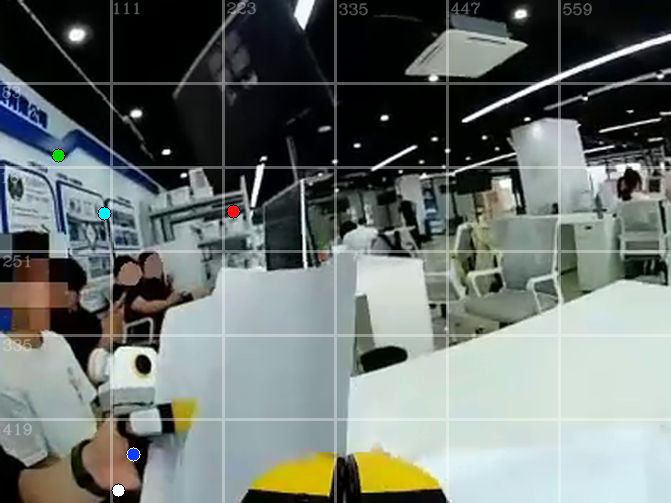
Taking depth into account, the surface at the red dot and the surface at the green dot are 10 feet apart.
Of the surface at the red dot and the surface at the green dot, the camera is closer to the surface at the green dot.
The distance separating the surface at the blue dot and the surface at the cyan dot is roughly 12 feet.
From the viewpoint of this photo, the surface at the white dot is 1 foot away.
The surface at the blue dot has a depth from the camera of 1 foot.
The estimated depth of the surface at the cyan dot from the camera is 10 feet.
